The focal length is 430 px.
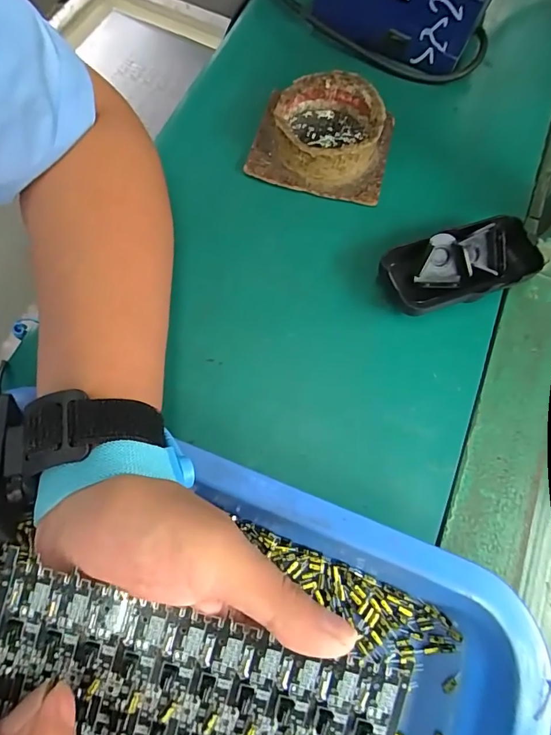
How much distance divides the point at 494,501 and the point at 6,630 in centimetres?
26.3

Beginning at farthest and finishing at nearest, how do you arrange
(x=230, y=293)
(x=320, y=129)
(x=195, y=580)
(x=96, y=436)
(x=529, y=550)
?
(x=320, y=129)
(x=230, y=293)
(x=529, y=550)
(x=96, y=436)
(x=195, y=580)

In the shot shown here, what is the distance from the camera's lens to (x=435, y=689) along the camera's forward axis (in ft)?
0.772

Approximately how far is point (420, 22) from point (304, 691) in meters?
0.475

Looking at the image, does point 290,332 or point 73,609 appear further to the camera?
point 290,332

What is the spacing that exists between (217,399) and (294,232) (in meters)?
0.146

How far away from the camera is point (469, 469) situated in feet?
0.912

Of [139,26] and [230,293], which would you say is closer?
[230,293]

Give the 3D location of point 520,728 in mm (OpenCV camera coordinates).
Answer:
(113, 166, 201)

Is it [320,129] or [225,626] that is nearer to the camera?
[225,626]

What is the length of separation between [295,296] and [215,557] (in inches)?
8.07

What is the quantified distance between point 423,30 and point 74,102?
30.1 centimetres

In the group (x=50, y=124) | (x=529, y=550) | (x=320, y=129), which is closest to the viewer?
(x=50, y=124)

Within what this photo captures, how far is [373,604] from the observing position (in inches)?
9.74

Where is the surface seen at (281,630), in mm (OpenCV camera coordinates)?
(2, 97, 162)

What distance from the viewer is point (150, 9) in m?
0.752

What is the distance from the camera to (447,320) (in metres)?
0.310

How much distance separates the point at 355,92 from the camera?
344mm

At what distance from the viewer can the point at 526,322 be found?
1.017 feet

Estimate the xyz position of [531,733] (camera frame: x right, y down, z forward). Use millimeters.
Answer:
(117, 167, 199)

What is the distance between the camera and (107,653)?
0.175 m

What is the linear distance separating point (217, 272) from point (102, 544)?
221 millimetres

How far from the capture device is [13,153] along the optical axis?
0.746 ft
